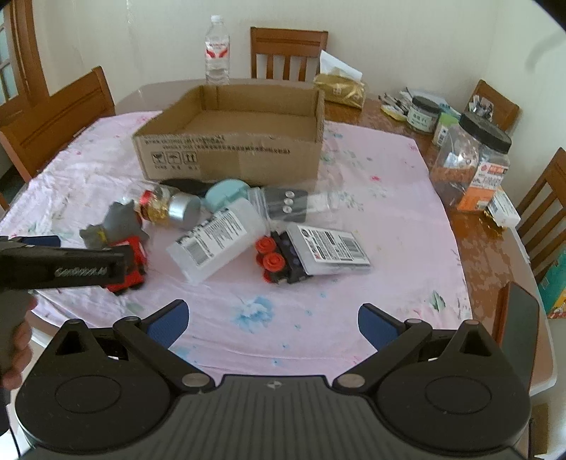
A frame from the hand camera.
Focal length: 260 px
Please give distance of the white medical bottle at (x=219, y=244) from the grey elephant toy at (x=113, y=226). Use centimetres. Reply in plain English.

The vector from the white medical bottle at (x=219, y=244) to the grey elephant toy at (x=113, y=226) has a length of 13.1 centimeters.

Please give distance of the open cardboard box at (x=230, y=142) from the red toy train at (x=131, y=258). Use centimetres. Reply in plain English.

The vector from the open cardboard box at (x=230, y=142) to the red toy train at (x=131, y=258) has a length of 17.3 centimeters.

Please give distance of the large black-lidded jar at (x=474, y=163) from the flat pack at (x=333, y=251). Use centimetres. Reply in plain English.

The vector from the large black-lidded jar at (x=474, y=163) to the flat pack at (x=333, y=251) has a length of 25.5 centimeters.

Please give distance of the spot at (x=334, y=277) from the spot at (x=236, y=213). Use centimetres. Reply in plain English.

The vector from the spot at (x=334, y=277) to the spot at (x=236, y=213) has a length of 11.7 centimeters.

Please give distance of the spot at (x=279, y=190) from the spot at (x=98, y=209). Use centimetres. Reply in plain English.

The vector from the spot at (x=279, y=190) to the spot at (x=98, y=209) has a length of 26.1 centimeters.

Please give distance of the spot at (x=288, y=52) from the spot at (x=343, y=249). Use centimetres. Reply in plain English.

The vector from the spot at (x=288, y=52) to the spot at (x=343, y=249) has a length of 124.4 centimeters.

depth from camera for the grey elephant toy at (x=113, y=226)
Use centimetres. Reply in plain English.

The camera sees the grey elephant toy at (x=113, y=226) at a depth of 24.6 centimeters.

